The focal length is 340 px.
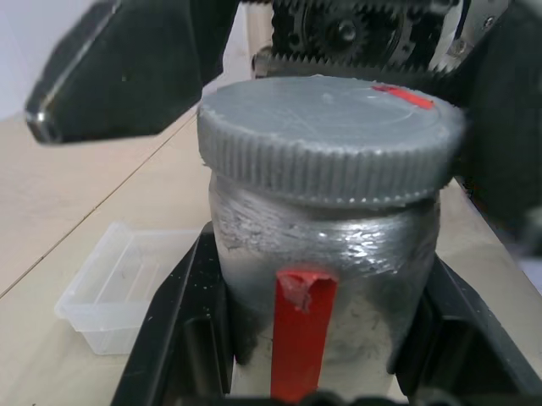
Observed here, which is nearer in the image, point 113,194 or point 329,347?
point 329,347

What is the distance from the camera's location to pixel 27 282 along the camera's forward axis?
10.38 inches

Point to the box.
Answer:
(118, 288)

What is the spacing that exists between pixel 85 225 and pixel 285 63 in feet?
1.009

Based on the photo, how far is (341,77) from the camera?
0.084 m

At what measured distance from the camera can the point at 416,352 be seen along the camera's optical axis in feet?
0.215

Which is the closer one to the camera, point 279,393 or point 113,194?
point 279,393

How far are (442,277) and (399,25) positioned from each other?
6.2 cm

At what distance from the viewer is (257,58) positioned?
92 millimetres

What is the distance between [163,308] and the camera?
0.198 feet

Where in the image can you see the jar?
(326,279)

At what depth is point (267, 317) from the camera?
0.060 m

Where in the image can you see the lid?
(331, 135)

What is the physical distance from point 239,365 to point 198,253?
27 mm

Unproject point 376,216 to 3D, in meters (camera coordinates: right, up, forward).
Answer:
(0.016, -0.002, 0.053)

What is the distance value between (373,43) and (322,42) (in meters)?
0.013

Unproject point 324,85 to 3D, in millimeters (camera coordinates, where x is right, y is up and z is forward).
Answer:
(11, 26, 73)

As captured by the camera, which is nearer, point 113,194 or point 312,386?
point 312,386

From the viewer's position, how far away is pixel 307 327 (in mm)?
57

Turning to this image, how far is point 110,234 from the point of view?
233 mm
